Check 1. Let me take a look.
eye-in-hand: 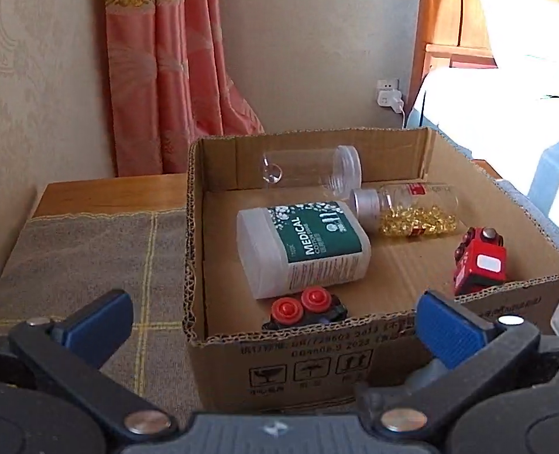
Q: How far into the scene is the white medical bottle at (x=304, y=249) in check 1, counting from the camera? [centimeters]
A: about 28.7 centimeters
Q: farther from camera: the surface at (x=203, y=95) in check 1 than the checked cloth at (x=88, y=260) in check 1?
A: yes
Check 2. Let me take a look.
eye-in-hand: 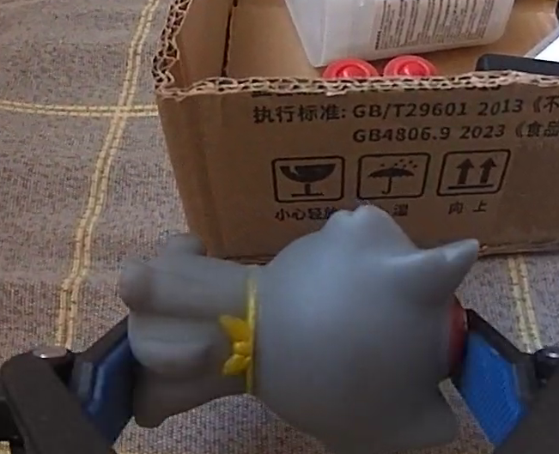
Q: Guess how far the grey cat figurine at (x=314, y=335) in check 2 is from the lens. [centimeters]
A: about 11.9 centimeters
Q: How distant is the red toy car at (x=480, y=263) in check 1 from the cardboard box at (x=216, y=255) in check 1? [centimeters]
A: about 20.0 centimeters
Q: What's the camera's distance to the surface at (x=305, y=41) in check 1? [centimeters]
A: about 134.9 centimeters
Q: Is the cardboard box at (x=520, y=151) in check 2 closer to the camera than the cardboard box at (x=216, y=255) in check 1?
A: yes
